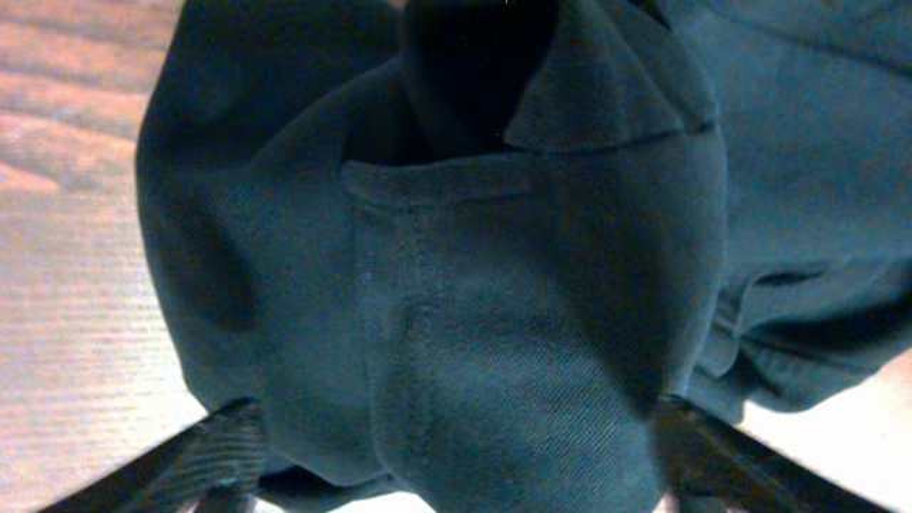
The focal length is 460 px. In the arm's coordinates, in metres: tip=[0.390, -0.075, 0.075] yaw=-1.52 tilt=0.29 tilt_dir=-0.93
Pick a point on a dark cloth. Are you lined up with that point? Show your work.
Dark cloth: at (517, 214)
Spot straight below the gripper: (448, 402)
Gap right in the picture ≈ 0.015 m
Gap up in the picture ≈ 0.040 m
Picture right, in the arm's axes = (cos(yaw), sin(yaw)) = (cos(-1.52), sin(-1.52)) = (0.051, -0.999)
Picture up, in the arm's axes = (-sin(yaw), cos(yaw)) = (0.999, 0.051)
Move = gap right × picture right + gap up × picture up = 0.015 × (0.051, -0.999) + 0.040 × (0.999, 0.051) = (0.041, -0.013) m
Goal = tip + move = (0.390, -0.075) + (0.041, -0.013) = (0.431, -0.088) m
Length of the move = √(0.041² + (-0.013)²) = 0.043 m
Lined up (within 0.02 m)? 0.043 ≥ 0.02, so no
